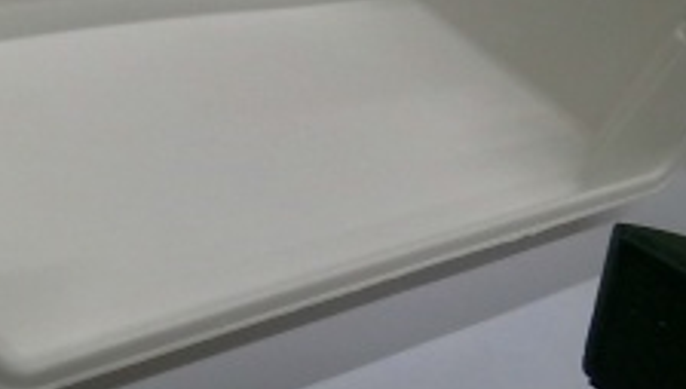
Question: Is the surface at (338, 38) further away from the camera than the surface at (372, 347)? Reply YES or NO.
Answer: YES

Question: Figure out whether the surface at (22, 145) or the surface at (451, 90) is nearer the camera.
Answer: surface at (22, 145)

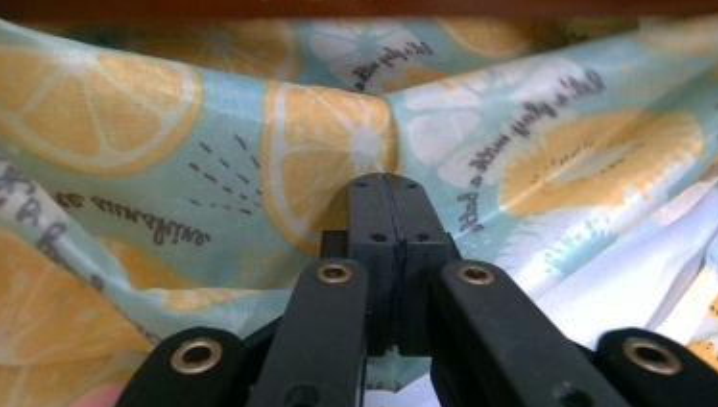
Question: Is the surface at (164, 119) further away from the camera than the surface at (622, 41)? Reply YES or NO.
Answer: NO

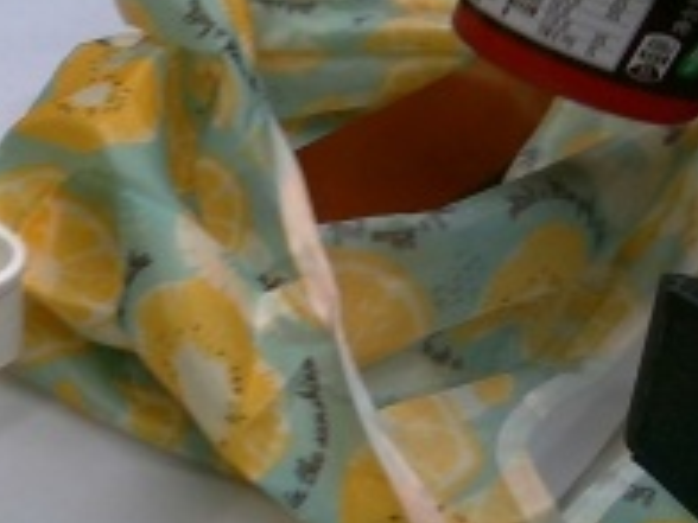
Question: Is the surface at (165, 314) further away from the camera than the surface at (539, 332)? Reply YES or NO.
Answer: NO

